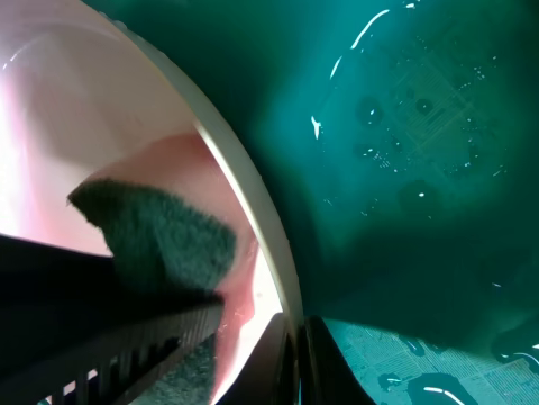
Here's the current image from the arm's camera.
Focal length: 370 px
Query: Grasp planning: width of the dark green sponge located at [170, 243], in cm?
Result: Looks like 2.4 cm.
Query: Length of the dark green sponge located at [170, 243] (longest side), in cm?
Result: It's 4.8 cm long.
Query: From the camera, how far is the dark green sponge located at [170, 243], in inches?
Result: It's 3.7 in away.
